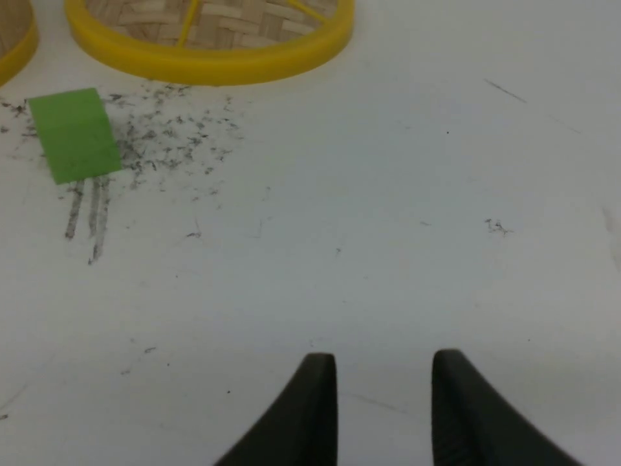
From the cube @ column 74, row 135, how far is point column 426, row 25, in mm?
254 mm
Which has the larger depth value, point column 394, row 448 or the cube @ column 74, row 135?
The cube @ column 74, row 135
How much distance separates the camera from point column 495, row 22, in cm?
41.7 cm
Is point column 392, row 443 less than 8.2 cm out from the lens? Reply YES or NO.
NO
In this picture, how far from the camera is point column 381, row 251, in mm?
262 mm
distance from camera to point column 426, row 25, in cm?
41.1 cm
